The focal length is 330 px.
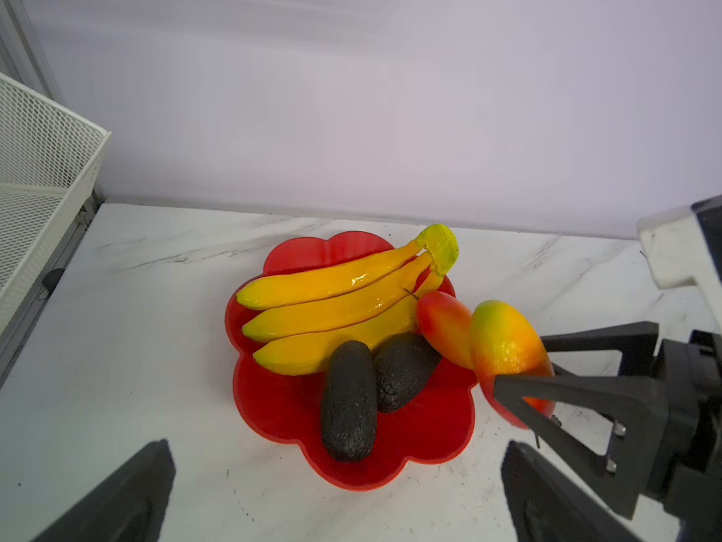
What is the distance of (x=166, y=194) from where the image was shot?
476 millimetres

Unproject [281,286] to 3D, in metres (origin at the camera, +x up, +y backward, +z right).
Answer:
(-0.014, -0.324, -0.078)

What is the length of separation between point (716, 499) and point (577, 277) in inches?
16.54

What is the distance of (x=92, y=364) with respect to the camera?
12.04 inches

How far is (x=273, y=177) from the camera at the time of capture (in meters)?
0.477

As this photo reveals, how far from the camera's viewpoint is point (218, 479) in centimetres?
27.3

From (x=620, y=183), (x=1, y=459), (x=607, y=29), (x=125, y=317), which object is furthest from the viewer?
(x=620, y=183)

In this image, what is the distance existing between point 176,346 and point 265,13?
333mm

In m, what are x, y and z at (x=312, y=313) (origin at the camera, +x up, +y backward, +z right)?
(-0.040, -0.335, -0.050)

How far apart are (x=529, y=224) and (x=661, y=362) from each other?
443mm

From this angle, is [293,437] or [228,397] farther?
[228,397]

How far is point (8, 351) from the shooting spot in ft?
0.986

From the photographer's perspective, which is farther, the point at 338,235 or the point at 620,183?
the point at 620,183

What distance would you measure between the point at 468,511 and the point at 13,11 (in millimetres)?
608

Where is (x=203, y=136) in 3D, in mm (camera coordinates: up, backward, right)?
(162, -424, -204)

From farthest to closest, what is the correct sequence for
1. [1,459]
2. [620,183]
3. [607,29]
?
[620,183]
[607,29]
[1,459]

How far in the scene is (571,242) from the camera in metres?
0.574

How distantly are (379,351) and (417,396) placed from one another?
5.6 centimetres

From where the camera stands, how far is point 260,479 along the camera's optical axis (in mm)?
280

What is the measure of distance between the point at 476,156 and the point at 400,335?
0.945ft

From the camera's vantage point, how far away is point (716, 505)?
148mm

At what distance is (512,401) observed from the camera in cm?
21.0

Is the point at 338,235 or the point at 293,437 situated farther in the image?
the point at 338,235
